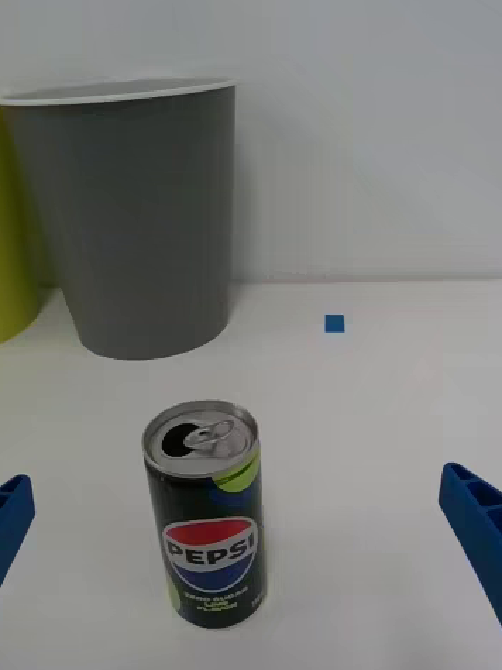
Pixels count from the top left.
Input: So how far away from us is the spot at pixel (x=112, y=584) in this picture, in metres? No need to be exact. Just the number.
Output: 0.30
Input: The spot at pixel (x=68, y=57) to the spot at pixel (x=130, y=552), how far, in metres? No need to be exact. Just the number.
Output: 0.48
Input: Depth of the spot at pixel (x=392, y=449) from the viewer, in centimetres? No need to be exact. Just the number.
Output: 39
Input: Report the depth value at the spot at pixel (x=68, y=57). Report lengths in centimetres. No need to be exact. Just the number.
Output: 55
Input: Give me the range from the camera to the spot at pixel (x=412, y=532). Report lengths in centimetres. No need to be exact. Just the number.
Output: 32
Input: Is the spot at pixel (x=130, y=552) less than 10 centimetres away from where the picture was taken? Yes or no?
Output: no
